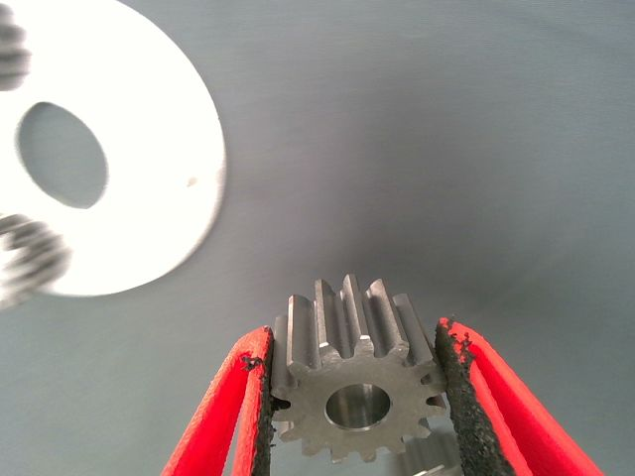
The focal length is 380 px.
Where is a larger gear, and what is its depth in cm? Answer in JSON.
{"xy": [358, 381], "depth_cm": 8.2}
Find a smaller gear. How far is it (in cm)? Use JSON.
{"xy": [34, 255], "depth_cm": 16.4}
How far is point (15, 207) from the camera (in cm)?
17.7
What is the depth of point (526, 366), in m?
0.226
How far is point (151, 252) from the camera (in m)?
0.188
